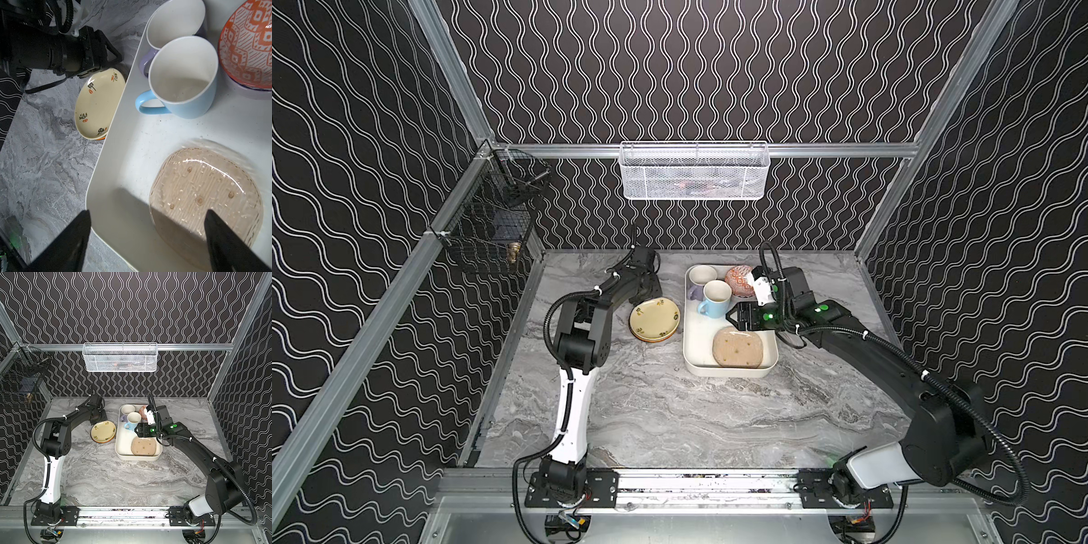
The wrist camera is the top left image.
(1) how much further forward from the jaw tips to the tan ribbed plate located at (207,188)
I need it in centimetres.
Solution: Around 11.2 centimetres
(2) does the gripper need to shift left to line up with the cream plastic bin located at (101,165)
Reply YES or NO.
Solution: YES
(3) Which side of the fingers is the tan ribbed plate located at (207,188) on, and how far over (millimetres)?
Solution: Right: 97 millimetres
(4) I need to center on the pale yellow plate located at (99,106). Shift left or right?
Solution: Left
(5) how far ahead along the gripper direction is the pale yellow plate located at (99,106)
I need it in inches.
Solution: Around 11.2 inches
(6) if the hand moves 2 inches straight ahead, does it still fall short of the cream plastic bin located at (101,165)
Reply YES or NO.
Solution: YES
